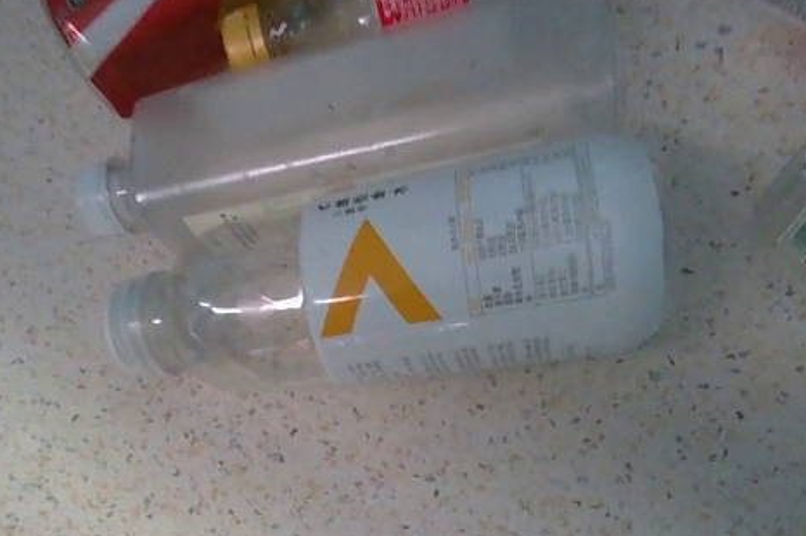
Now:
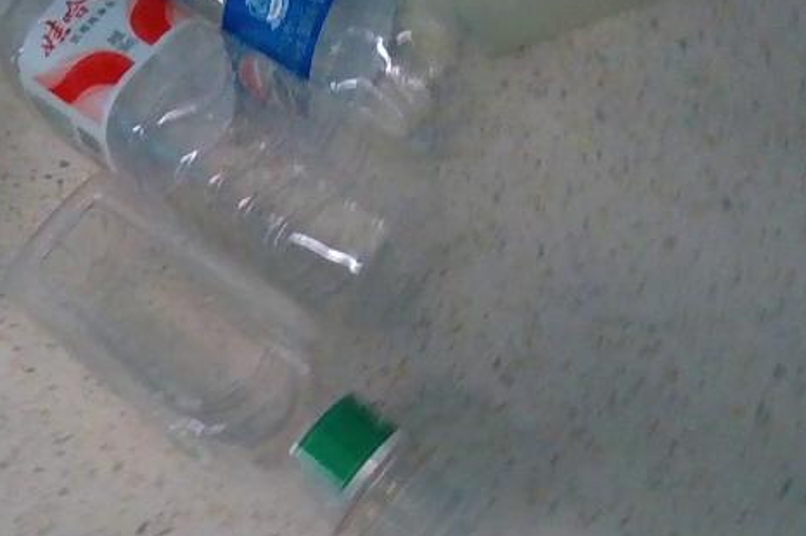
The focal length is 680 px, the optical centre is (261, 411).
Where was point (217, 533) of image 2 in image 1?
out of view
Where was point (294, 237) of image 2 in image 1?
out of view
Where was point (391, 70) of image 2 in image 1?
out of view
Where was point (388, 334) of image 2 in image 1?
out of view
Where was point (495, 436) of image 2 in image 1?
out of view
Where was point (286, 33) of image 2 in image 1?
out of view
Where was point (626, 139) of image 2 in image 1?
out of view
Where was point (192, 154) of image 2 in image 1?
out of view
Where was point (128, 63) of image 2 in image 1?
out of view
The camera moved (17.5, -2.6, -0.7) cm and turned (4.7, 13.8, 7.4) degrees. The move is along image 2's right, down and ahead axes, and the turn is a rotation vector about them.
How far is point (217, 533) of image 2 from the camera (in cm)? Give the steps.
Same point in image 1: out of view, so can't triangulate
Depth: about 24.3 cm
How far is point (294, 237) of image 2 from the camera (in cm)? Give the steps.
Same point in image 1: out of view, so can't triangulate
Depth: about 20.9 cm
